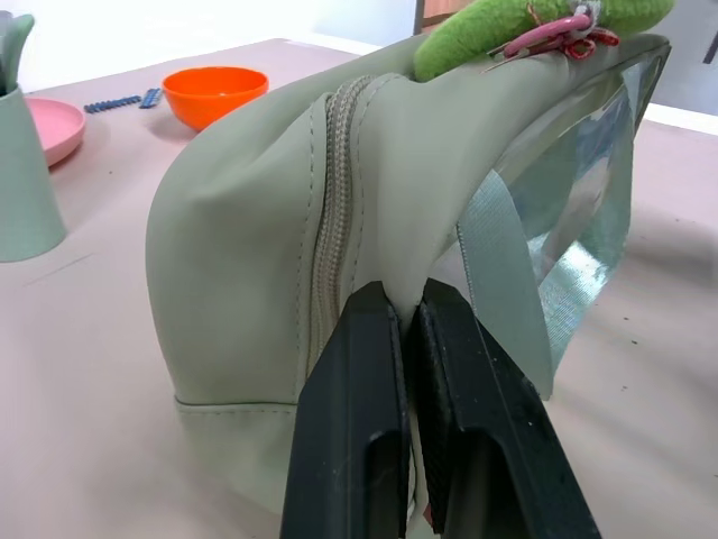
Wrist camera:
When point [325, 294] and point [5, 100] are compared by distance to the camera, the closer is point [325, 294].
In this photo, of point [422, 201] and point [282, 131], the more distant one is point [282, 131].
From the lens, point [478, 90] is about 4.1 inches away.
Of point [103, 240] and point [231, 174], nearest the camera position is point [231, 174].
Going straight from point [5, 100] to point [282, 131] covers 9.9 inches.
